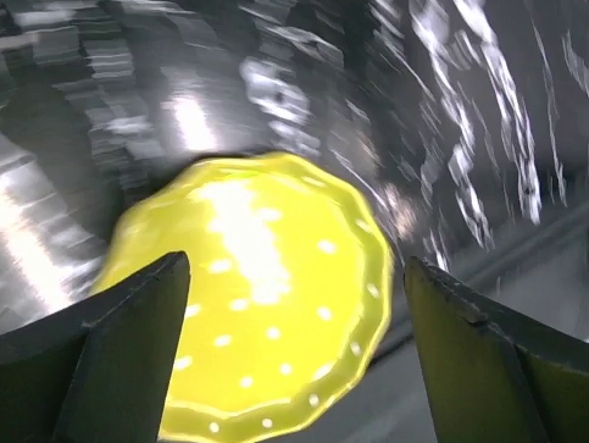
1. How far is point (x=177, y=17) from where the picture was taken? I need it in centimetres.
About 27.2 centimetres.
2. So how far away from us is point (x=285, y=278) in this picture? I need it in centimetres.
About 32.4 centimetres.
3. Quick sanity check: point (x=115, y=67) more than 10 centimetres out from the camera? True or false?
True.
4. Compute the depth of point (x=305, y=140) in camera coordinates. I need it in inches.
About 12.5 inches.
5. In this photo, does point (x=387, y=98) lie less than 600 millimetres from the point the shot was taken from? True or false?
True.
